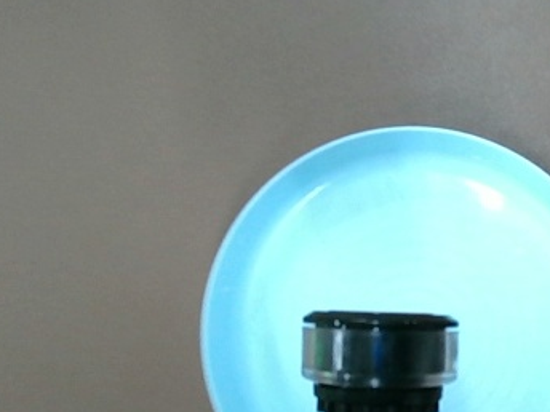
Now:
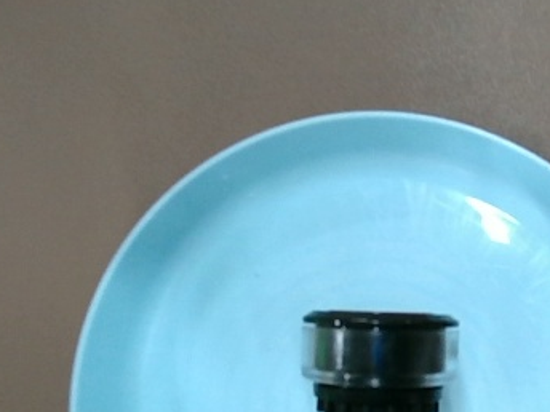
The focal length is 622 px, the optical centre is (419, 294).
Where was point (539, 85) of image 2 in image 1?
[517, 100]
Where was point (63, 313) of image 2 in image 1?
[181, 275]
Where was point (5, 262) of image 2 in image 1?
[137, 240]
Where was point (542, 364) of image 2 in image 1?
[525, 296]
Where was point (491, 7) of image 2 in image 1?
[481, 45]
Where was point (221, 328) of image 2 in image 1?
[299, 280]
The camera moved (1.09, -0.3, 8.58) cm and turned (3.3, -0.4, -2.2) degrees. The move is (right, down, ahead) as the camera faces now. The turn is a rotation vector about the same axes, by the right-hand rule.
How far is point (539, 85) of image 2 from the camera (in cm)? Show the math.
Same point in image 1: (517, 100)
Lens distortion: small
With the camera's turn undone = (517, 100) rotated by (-3.3, 0.4, 2.2) degrees = (526, 142)
Disparity in y = 142 - 85 = 57 px
Pixels from centre = 142 - 294 = -152 px
Depth = (focal length * move down - pixels from centre * move ahead) / disparity = (622 * (-0.3) - (-152) * 8.58) / 57 = (-186.6 - (-1304.16)) / 57 = 1117.56 / 57 = 19.6 cm
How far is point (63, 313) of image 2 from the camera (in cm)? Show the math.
Same point in image 1: (181, 275)
Lens distortion: small
With the camera's turn undone = (181, 275) rotated by (-3.3, 0.4, 2.2) degrees = (186, 302)
Disparity in x = 186 - 63 = 123 px
Pixels from centre = 186 - 419 = -233 px
Depth = (focal length * move right - pixels from centre * move ahead) / disparity = (622 * 1.09 - (-233) * 8.58) / 123 = (677.98 - (-1999.14)) / 123 = 2677.12 / 123 = 21.8 cm
